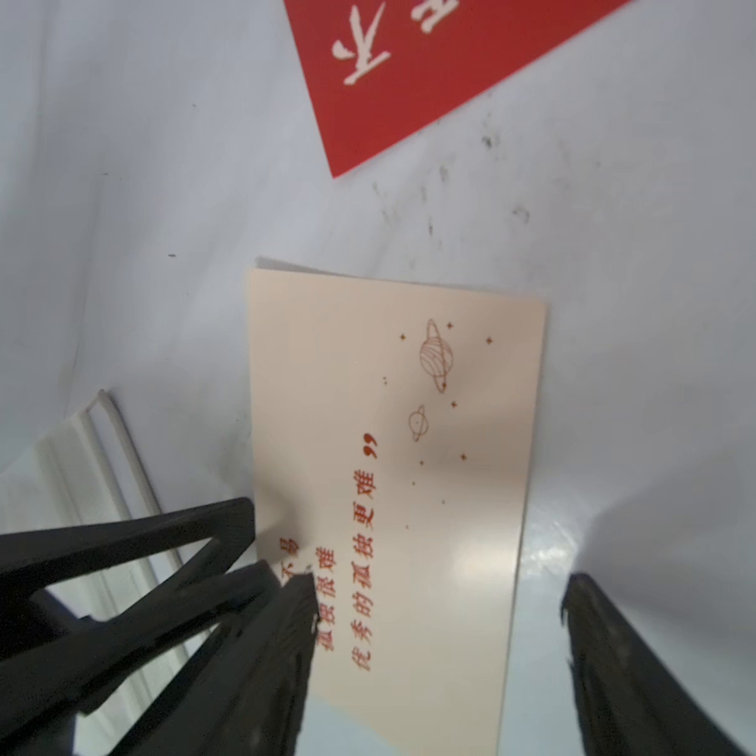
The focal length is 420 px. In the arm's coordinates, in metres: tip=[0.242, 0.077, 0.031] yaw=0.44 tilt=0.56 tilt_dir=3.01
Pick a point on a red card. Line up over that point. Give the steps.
Red card: pixel (397, 58)
Going straight down, the gripper lands at: (481, 546)
Gap right in the picture: about -0.022 m
Gap up in the picture: about 0.117 m
Picture right, in the arm's axes = (cos(yaw), sin(yaw)) = (cos(0.44), sin(0.44)) = (0.905, 0.426)
Picture up, in the arm's axes = (-sin(yaw), cos(yaw)) = (-0.426, 0.905)
Move = gap right * picture right + gap up * picture up = -0.022 * (0.905, 0.426) + 0.117 * (-0.426, 0.905) = (-0.070, 0.097) m
Target = tip + move = (0.242, 0.077) + (-0.070, 0.097) = (0.172, 0.174) m
Distance to move = sqrt((-0.070)^2 + 0.097^2) = 0.120 m
Lined up before the move (within 0.02 m)? 0.120 >= 0.02, so no
